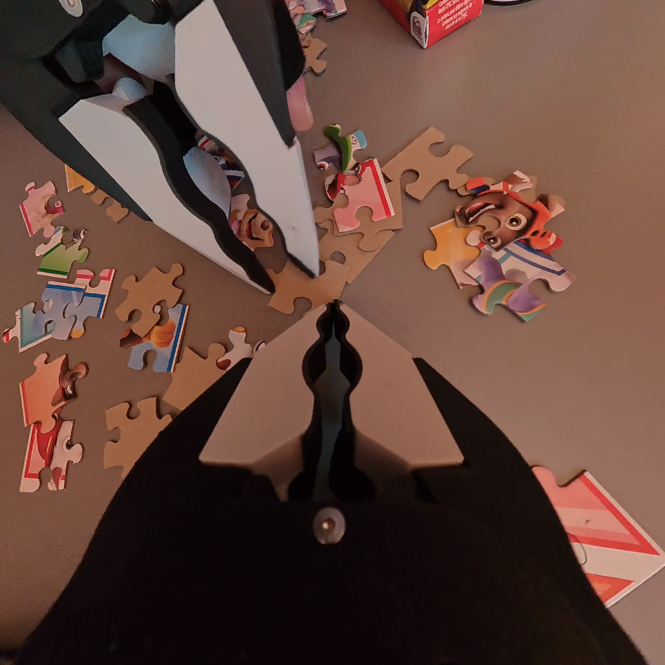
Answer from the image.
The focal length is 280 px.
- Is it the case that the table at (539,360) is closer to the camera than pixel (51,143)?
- No.
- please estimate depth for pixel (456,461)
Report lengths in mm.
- Roughly 64 millimeters.
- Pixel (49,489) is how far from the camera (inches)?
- About 6.6 inches.
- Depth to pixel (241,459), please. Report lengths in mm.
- 64 millimeters.
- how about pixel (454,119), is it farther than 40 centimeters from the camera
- No.
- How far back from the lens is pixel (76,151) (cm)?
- Roughly 10.4 centimeters.
